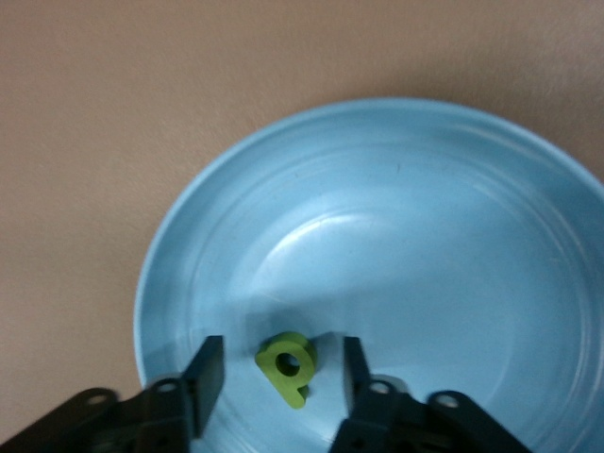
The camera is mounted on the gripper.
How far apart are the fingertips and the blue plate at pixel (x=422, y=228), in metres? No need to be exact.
0.09 m
